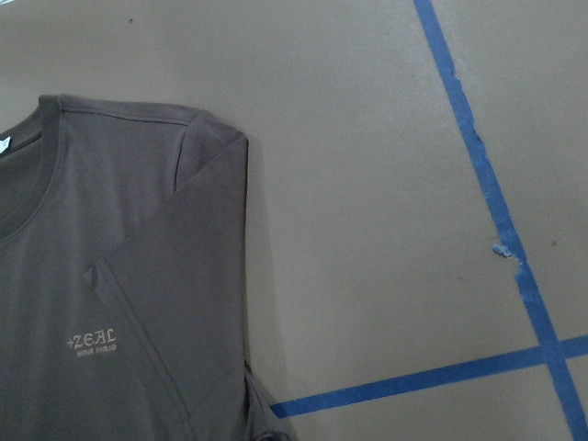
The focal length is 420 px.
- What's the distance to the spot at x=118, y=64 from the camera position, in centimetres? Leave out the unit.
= 35.0
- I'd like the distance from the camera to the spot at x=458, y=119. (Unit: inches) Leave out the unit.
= 10.5
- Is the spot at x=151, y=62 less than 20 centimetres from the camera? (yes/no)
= No
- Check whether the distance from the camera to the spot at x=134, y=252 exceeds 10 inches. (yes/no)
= Yes
